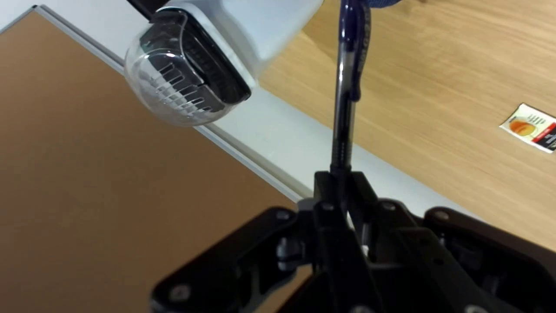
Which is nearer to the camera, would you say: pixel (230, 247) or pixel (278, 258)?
pixel (230, 247)
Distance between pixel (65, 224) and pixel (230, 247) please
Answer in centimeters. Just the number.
85.6
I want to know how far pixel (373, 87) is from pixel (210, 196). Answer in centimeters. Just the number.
45.1
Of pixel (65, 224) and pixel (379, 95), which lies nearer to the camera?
pixel (379, 95)
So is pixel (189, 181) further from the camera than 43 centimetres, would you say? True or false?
True.
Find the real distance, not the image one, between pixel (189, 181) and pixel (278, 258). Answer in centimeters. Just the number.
70.4
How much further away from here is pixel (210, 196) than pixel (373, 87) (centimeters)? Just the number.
22.8
